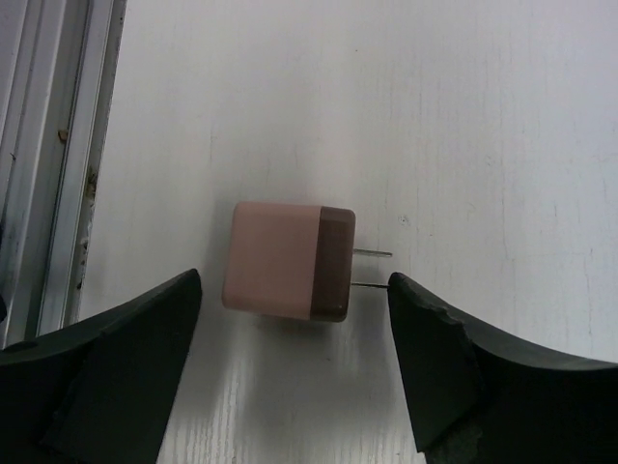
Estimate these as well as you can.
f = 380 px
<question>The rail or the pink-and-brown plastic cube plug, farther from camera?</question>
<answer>the rail</answer>
